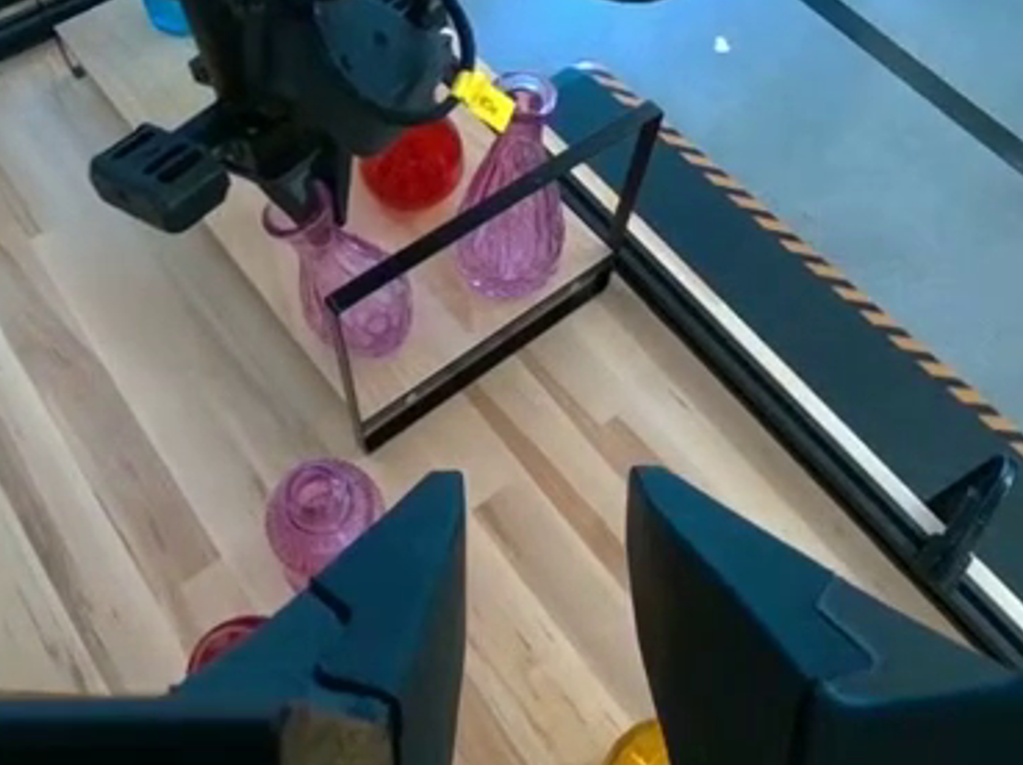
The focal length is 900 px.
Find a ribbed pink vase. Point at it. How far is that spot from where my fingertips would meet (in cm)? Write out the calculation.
Where the fingertips would meet: at (554, 505), depth: about 10.9 cm
Ribbed pink vase: at (325, 505), depth: about 42.6 cm
Forward = object depth - fingertip depth = 42.6 - 10.9 = 31.7 cm
Right of the fingertips: about -7.7 cm
Down from the fingertips: about 5.4 cm
Total distance = sqrt(forward^2 + right^2 + down^2) = sqrt(31.7^2 + (-7.7)^2 + 5.4^2) = 33.1 cm
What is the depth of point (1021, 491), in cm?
144.4
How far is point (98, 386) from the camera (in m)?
0.578
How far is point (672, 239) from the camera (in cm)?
166.1
